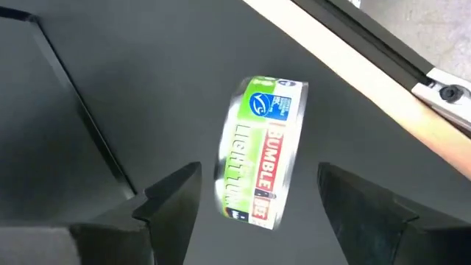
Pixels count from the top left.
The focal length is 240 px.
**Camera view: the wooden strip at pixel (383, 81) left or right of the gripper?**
right

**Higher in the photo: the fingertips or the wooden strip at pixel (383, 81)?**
the wooden strip at pixel (383, 81)

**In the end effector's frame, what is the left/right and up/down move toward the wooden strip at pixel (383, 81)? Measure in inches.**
right 3.5 in and up 1.4 in

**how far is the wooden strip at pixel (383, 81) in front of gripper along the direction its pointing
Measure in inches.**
2.6 in

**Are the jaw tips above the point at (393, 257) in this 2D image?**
yes

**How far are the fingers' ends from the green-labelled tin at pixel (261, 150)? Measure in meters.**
0.013 m

